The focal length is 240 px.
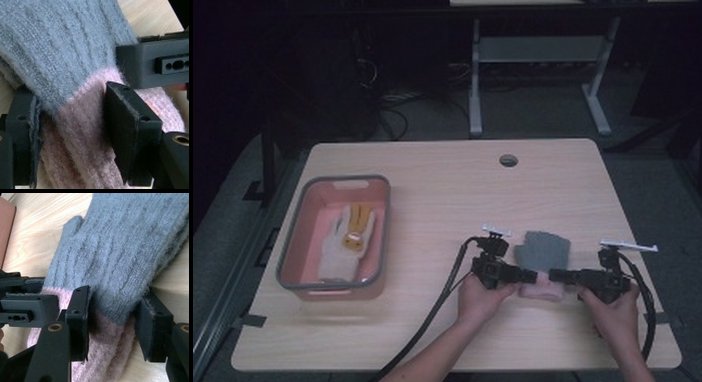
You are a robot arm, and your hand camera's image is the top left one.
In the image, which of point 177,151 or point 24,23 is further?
point 24,23

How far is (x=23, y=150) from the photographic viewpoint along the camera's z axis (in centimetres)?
7.0

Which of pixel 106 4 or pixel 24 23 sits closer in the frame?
pixel 24 23

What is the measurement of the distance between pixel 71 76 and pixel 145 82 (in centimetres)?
4.4

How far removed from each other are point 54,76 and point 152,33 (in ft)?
0.556

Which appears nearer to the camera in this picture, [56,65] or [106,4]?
[56,65]

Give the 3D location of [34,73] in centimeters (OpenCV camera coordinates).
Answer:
(-2.2, -0.8, 8.4)

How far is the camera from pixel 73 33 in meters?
0.101

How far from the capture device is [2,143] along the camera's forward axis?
0.203 feet

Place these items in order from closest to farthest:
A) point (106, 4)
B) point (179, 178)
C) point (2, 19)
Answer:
point (179, 178) < point (2, 19) < point (106, 4)

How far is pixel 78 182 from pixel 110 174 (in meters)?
0.012

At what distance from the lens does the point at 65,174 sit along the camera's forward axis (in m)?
0.088

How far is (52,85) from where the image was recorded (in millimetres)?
87

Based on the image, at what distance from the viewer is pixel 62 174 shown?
0.088 m

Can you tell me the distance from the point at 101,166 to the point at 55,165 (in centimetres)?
1.7

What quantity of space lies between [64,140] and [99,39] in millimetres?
53

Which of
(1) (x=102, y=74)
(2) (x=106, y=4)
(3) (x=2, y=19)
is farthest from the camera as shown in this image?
(2) (x=106, y=4)

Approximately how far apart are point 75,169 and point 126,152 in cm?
2.2

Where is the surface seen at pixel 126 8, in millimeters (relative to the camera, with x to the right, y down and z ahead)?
(27, -75, 211)

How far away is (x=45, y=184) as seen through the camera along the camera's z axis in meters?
0.104

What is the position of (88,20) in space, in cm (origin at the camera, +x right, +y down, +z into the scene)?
(-0.3, -3.6, 11.3)

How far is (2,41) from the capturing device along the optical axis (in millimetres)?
80

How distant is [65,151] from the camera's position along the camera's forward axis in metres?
0.089
